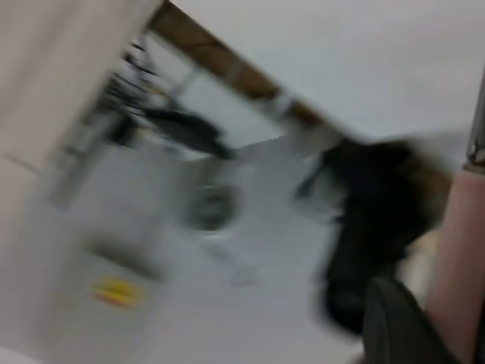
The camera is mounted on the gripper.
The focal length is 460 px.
From the camera, how far is the surface at column 159, row 318?
10.5 feet.
Check whether the distance from the camera to the surface at column 202, row 171 is below 6 feet.
Nope.
How long would a straight line from the surface at column 304, row 352 to the surface at column 86, row 271 be?
5.2 feet.
Find the depth of the surface at column 86, row 271.
10.8 feet.
what is distance between the surface at column 159, row 318 and the surface at column 174, row 122
6.0 feet.
How do the surface at column 174, row 122 and the surface at column 304, row 352 compare, which is closer to the camera?
The surface at column 174, row 122.
Estimate how far the surface at column 202, row 171 lies from the surface at column 19, row 97 in the physical scene.
7.7 feet.
distance from camera to the surface at column 247, row 190?
9.5 feet.
